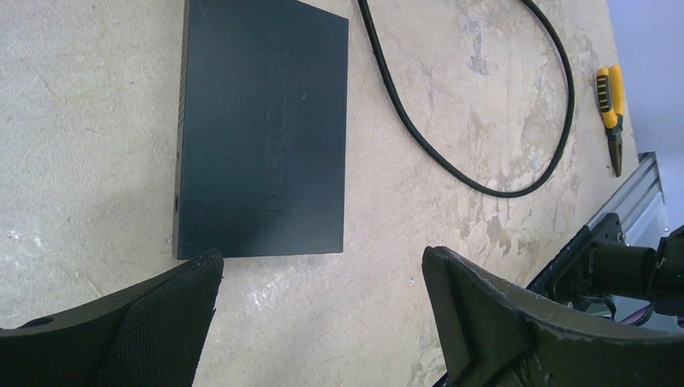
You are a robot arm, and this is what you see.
How much distance separates the camera from point column 319, row 288 in millimetres?
246 millimeters
Looking at this photo, is point column 179, row 149 farther from the camera than point column 406, row 199? (Y/N)
N
What's the front-to-back distance from point column 160, row 220 to point column 378, row 241, relative to the camera in millimetres?
83 millimeters
Estimate depth: point column 52, row 299. (in millimetres)
166 millimeters
Tell me if point column 545, row 247 is beyond 800 millimeters from the camera. (Y/N)
N
